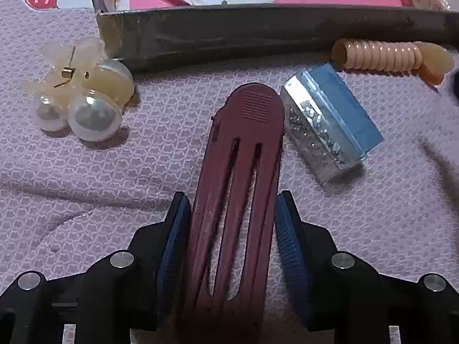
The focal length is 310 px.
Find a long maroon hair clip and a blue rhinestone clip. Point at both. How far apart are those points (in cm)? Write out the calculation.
Long maroon hair clip: pixel (231, 209), depth ≈ 10.7 cm
Blue rhinestone clip: pixel (328, 123), depth ≈ 11.8 cm
Offset in the image plane ≈ 4.8 cm
Depth offset = 11.8 − 10.7 = 1.1 cm
Total distance = √(offset in the image plane² + depth offset²) = √(4.8² + 1.1²) = 4.9 cm
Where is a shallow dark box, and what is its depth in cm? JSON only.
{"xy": [282, 34], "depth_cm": 14.6}
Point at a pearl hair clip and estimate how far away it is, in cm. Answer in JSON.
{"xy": [82, 93], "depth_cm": 11.2}
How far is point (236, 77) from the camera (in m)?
0.150
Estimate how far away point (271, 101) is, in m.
0.127
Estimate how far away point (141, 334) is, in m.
0.091
